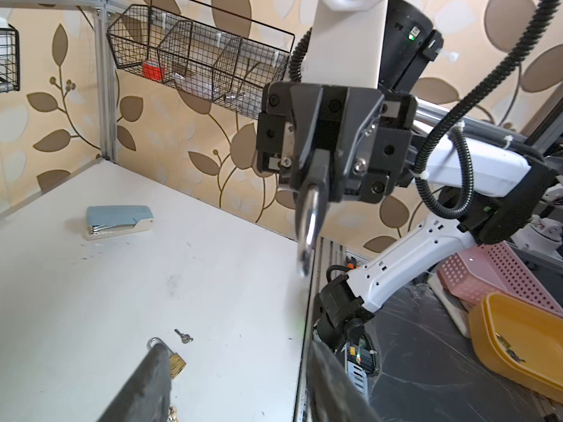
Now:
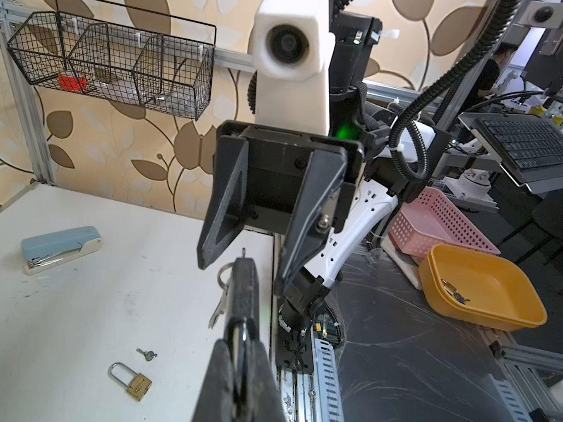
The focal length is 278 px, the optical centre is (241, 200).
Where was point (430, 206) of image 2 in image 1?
[487, 252]
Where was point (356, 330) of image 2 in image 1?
[392, 363]
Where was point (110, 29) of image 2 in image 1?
[194, 27]
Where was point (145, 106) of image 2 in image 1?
[215, 101]
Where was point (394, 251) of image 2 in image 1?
[441, 290]
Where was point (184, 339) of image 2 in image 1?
[219, 330]
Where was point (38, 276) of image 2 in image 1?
[95, 242]
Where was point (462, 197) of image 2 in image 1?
[525, 248]
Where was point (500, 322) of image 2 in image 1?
[561, 393]
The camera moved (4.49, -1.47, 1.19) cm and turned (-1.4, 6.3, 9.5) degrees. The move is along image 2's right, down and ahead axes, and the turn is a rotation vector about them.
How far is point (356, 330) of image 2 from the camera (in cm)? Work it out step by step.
In image 1: (392, 363)
Lens distortion: small, but non-square pixels can throw off triangulation
Depth ~ 60.2 cm
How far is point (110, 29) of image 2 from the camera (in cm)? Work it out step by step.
In image 1: (194, 27)
Lens distortion: small, but non-square pixels can throw off triangulation
Depth ~ 61.0 cm
